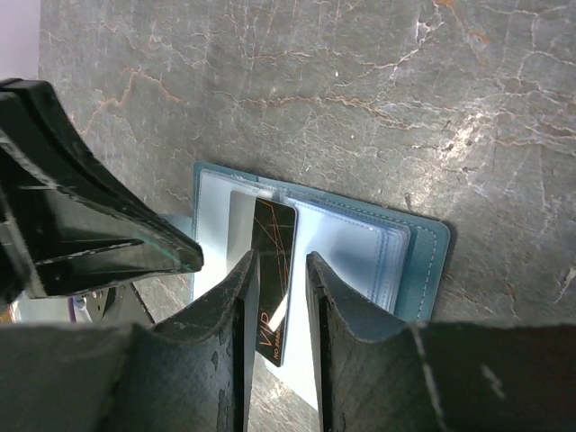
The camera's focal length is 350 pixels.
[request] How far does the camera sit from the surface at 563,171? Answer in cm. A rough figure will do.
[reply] Approx. 11 cm.
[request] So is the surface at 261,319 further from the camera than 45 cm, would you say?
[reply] Nope.
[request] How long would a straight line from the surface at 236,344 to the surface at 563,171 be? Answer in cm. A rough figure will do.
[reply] Approx. 11 cm.
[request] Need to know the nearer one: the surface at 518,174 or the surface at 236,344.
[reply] The surface at 236,344.
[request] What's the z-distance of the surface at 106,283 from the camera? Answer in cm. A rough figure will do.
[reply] Approx. 19 cm.
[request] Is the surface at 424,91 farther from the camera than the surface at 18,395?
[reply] Yep.
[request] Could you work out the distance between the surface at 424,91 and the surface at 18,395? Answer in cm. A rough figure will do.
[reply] Approx. 14 cm.
